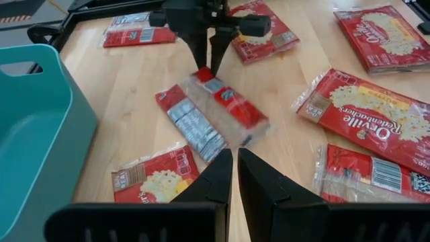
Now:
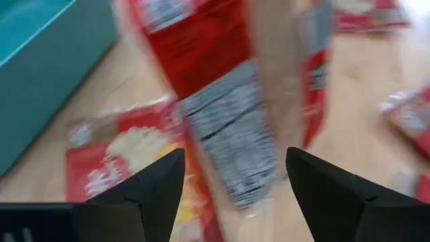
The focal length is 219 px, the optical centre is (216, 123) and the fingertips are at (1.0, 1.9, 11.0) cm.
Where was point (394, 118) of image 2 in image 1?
[303, 112]
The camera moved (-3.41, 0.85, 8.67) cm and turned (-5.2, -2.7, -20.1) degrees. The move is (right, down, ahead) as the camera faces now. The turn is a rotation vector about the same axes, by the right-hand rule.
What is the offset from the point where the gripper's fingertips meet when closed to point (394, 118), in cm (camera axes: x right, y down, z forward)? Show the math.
In image 1: (303, 112)
Lens distortion: small
Without the rotation = (303, 112) rotated by (5.2, 2.7, 20.1) degrees = (317, 125)
Shift in x = 317 - 394 = -77 px
Pixels from centre = 317 - 216 = 101 px
Depth = (focal length · move right - pixels from centre · move ahead) / shift = (219 · (-3.41) - 101 · 8.67) / (-77) = (-746.79 - 875.67) / (-77) = -1622.46 / (-77) = 21.1 cm
Right of the camera ≈ 17.4 cm
Down from the camera ≈ -0.5 cm
From the fingertips = (right, down, depth) - fingertips = (17.4, -0.5, 21.1) - (1.0, 1.9, 11.0) = (16.4, -2.4, 10.1) cm
Between the fingers? no
